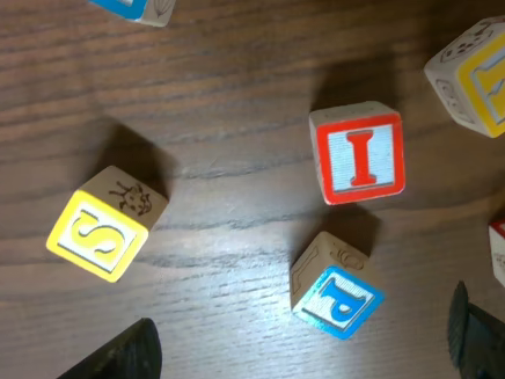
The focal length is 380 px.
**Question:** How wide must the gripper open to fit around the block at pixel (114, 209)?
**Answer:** ~2.9 cm

